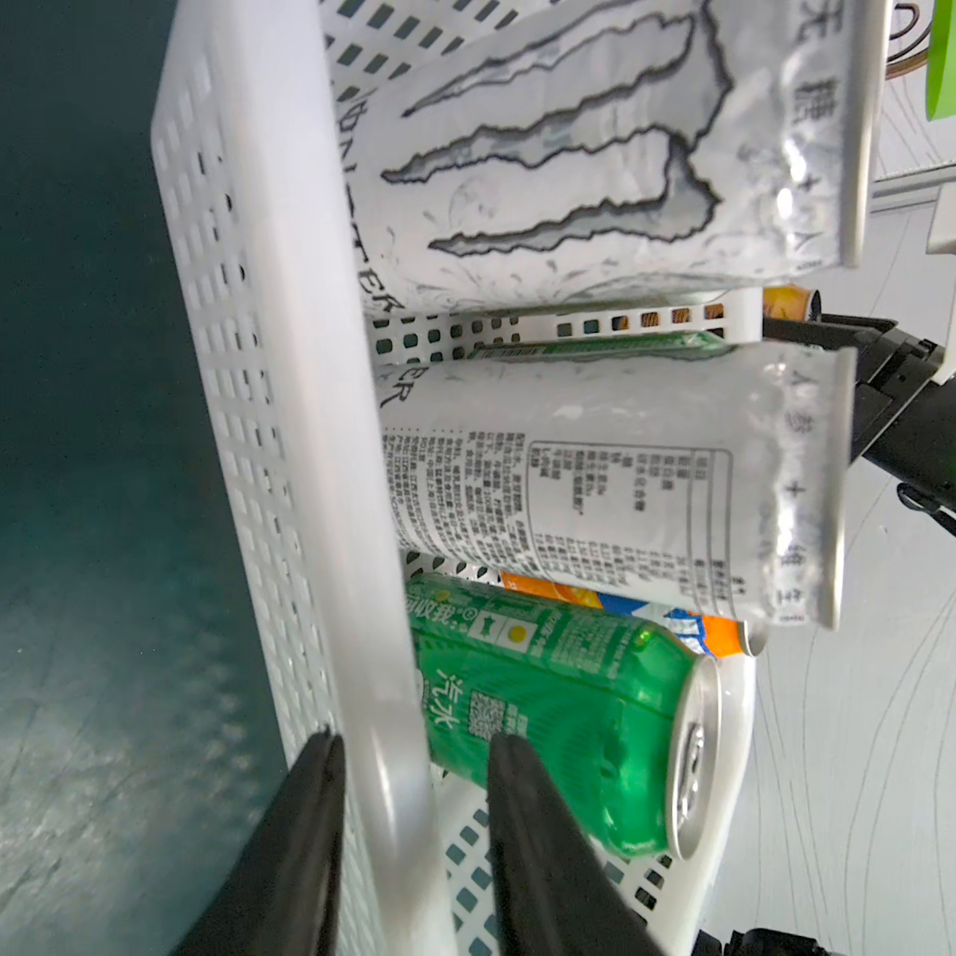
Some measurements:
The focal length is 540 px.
hand lateral shift for the basket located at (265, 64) ... 17 millimeters to the left.
forward gap from fingertips along the gripper's pointing direction to the basket ... 7 millimeters.
